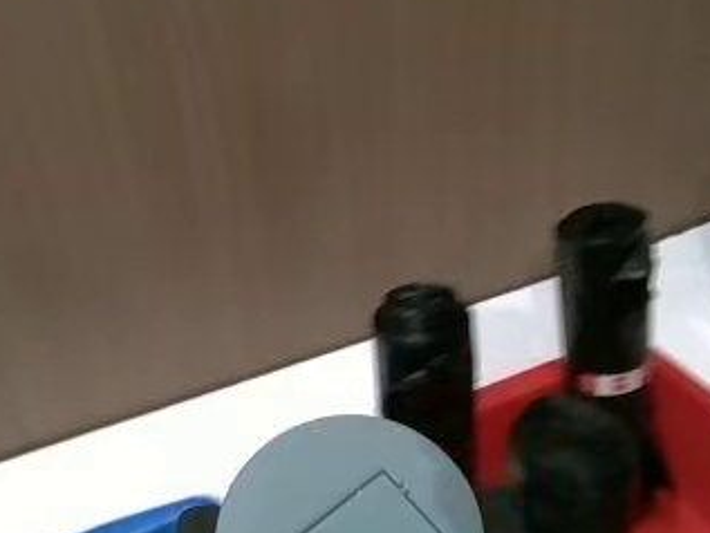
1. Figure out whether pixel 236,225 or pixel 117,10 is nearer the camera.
pixel 117,10
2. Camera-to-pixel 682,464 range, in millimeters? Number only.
463
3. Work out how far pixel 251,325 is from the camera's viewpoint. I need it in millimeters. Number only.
556
